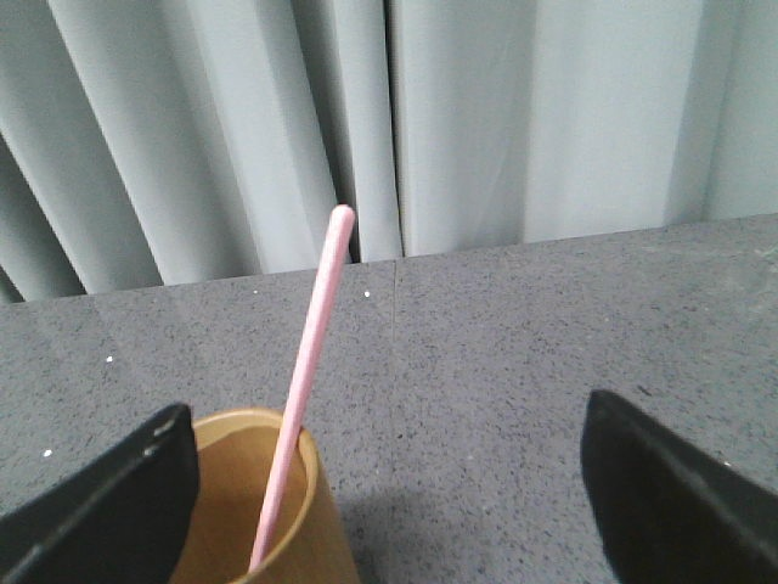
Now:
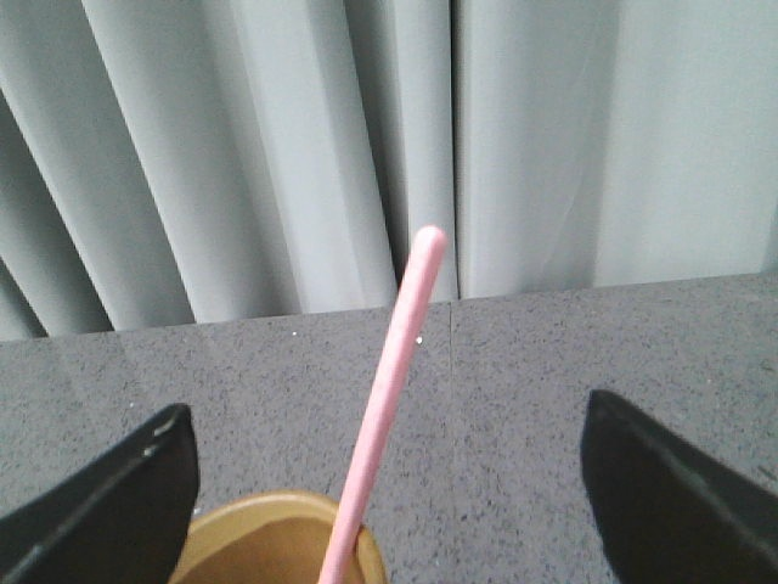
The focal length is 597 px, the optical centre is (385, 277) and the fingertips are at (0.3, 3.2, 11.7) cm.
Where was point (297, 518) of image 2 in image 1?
[254, 428]
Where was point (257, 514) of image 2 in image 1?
[221, 426]
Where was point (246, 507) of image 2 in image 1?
[212, 422]
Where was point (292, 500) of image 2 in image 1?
[250, 414]
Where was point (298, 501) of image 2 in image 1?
[255, 415]
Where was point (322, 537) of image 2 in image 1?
[275, 440]
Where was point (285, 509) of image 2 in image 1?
[244, 421]
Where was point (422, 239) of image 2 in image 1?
[336, 215]
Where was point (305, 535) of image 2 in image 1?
[262, 441]
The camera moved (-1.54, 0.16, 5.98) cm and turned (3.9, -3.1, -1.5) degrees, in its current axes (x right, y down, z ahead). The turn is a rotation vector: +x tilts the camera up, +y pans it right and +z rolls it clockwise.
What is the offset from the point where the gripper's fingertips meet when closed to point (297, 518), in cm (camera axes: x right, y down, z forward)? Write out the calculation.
Match in image 1: (254, 428)
Lens distortion: small
Without the rotation = (254, 428) rotated by (-3.9, 3.1, 1.5) degrees = (281, 467)
Shift in y = 467 - 518 = -51 px
Pixels from centre = 467 - 277 = 190 px
Depth = (focal length * move down - pixels from centre * move ahead) / shift = (597 * 0.16 - 190 * 5.98) / (-51) = (95.52 - 1136.2) / (-51) = -1040.68 / (-51) = 20.4 cm
Right of the camera = (x - centre x) * depth / focal length = (297 - 385) * 20.4 / 597 = -3.0 cm
Down from the camera = (y - centre y) * depth / focal length = (518 - 277) * 20.4 / 597 = 8.2 cm
From the fingertips = (right, down, depth) - fingertips = (-3.0, 8.2, 20.4) - (0.3, 3.2, 11.7) = (-3.3, 5.0, 8.7) cm
Between the fingers? no
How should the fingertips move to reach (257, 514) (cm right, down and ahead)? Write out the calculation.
Match in image 1: (221, 426)
Lens distortion: small
Without the rotation = (221, 426) rotated by (-3.9, 3.1, 1.5) degrees = (248, 464)
Shift in y = 464 - 514 = -50 px
Pixels from centre = 464 - 277 = 187 px
Depth = (focal length * move down - pixels from centre * move ahead) / shift = (597 * 0.16 - 187 * 5.98) / (-50) = (95.52 - 1118.26) / (-50) = -1022.74 / (-50) = 20.5 cm
Right of the camera = (x - centre x) * depth / focal length = (257 - 385) * 20.5 / 597 = -4.4 cm
Down from the camera = (y - centre y) * depth / focal length = (514 - 277) * 20.5 / 597 = 8.1 cm
From the fingertips = (right, down, depth) - fingertips = (-4.4, 8.1, 20.5) - (0.3, 3.2, 11.7) = (-4.7, 4.9, 8.8) cm
Between the fingers? no
